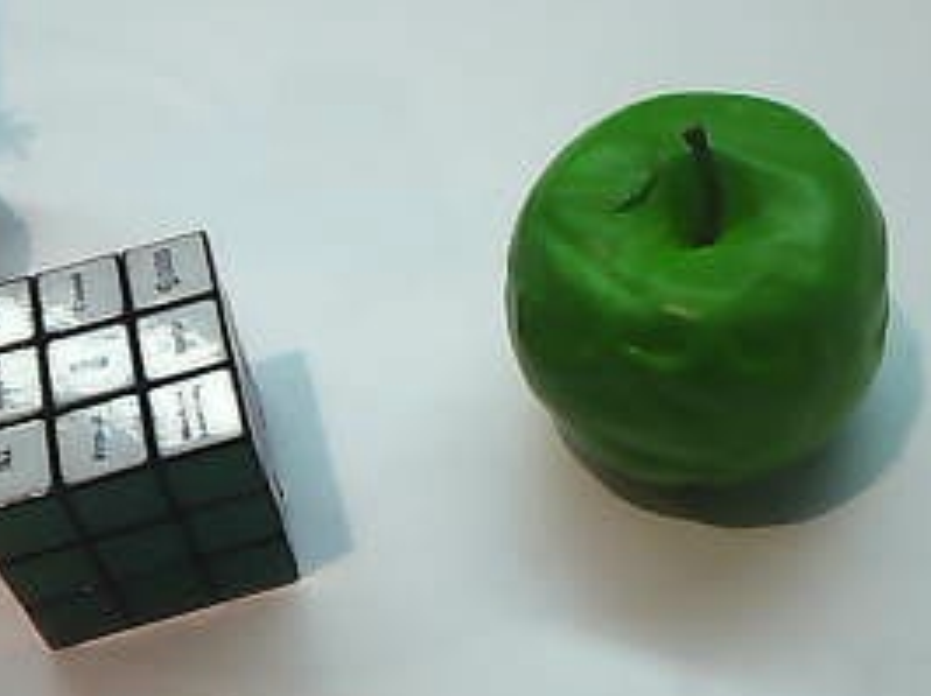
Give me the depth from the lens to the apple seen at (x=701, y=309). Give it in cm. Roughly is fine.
approximately 30 centimetres
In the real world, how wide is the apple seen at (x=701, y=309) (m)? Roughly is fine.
approximately 0.07 metres
